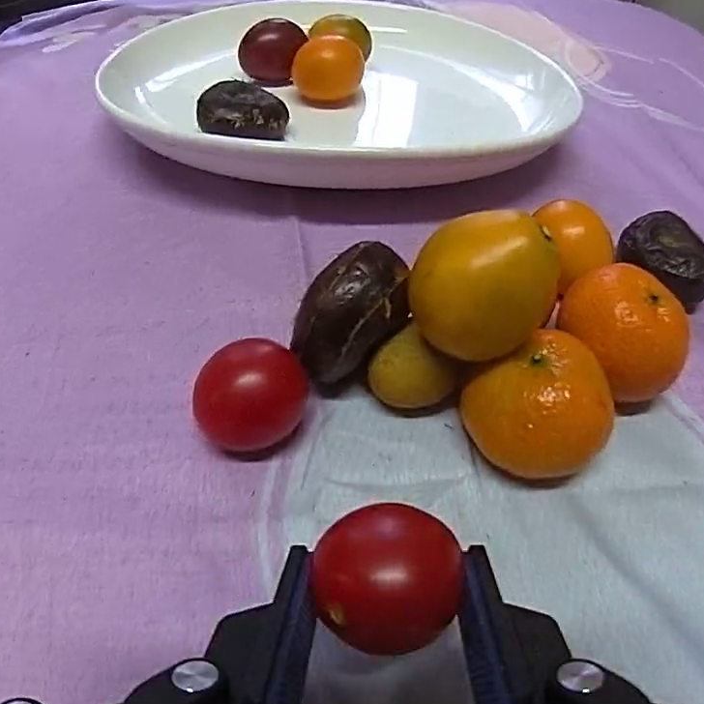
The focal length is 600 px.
the small bright red cherry tomato located at column 250, row 387 grip opening: 3.0 centimetres
distance between the white plate located at column 454, row 99 and the dark brown round fruit located at column 267, row 50: 10.9 centimetres
viewer distance to the white plate located at column 454, row 99: 30.3 centimetres
farther of the dark brown round fruit located at column 267, row 50 and the small bright red cherry tomato located at column 250, row 387: The dark brown round fruit
